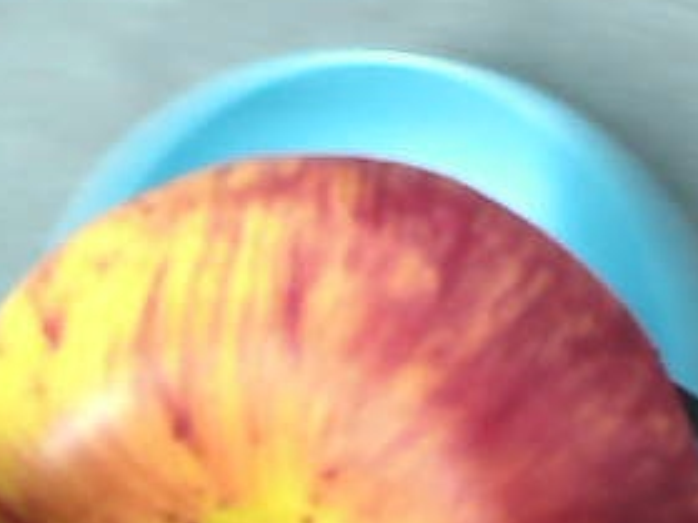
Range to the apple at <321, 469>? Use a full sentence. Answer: Measured from the camera, the apple at <321, 469> is 3.4 inches away.
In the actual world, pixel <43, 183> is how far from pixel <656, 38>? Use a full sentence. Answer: The actual distance between pixel <43, 183> and pixel <656, 38> is close to 5.9 inches.
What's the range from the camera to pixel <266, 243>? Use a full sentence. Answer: From the viewpoint of this photo, pixel <266, 243> is 3.5 inches away.
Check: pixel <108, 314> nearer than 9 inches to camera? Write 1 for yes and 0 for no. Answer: 1
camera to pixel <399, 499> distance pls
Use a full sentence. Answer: The z-distance from the camera to pixel <399, 499> is 3.3 inches.
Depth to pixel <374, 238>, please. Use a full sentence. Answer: The camera is separated from pixel <374, 238> by 3.5 inches.
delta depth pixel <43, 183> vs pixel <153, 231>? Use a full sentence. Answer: Seen from the camera, pixel <43, 183> lies further off than pixel <153, 231> by about 7.2 inches.
